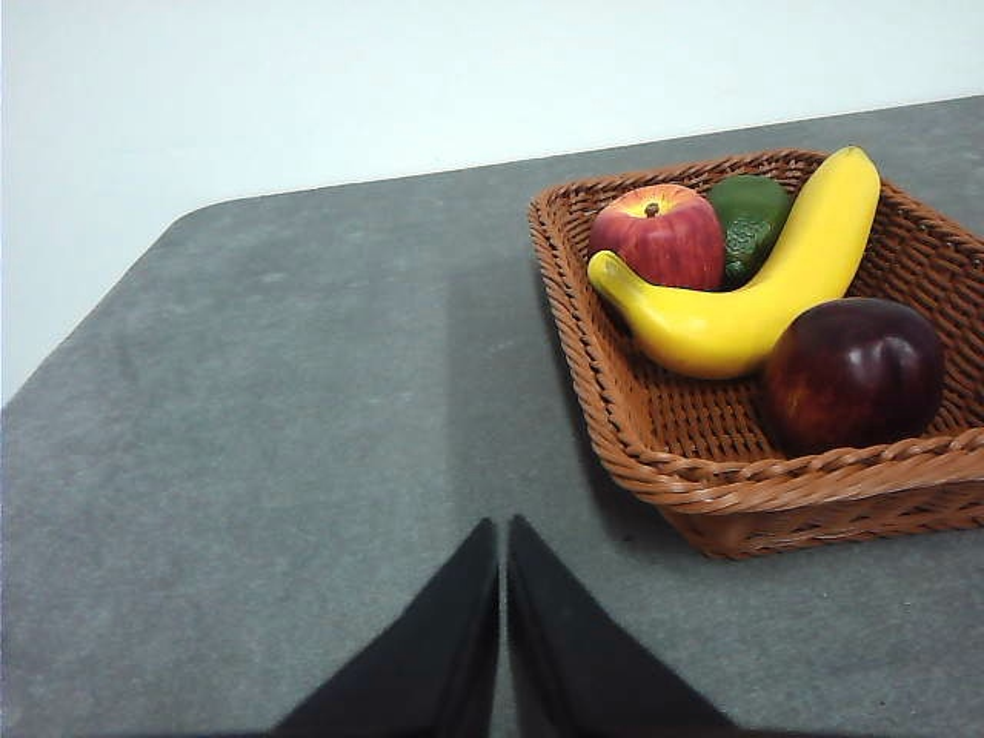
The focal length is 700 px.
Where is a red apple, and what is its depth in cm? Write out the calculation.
Pixel: (661, 226)
Edges: (592, 225), (723, 241)
Apparent size = sqrt((723 - 592)^2 + (241 - 225)^2) = 132 px
Real size ≈ 6.6 cm
Distance from the camera = focal length * real size / apparent size = 700 * 6.6 / 132 = 35.0 cm
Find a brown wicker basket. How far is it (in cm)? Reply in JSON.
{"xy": [681, 442], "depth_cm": 30.0}
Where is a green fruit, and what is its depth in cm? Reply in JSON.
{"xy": [754, 203], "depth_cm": 38.3}
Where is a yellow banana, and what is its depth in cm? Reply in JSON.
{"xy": [701, 334], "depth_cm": 30.0}
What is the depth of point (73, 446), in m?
0.370
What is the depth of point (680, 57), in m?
0.662
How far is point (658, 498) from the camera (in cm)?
20.9
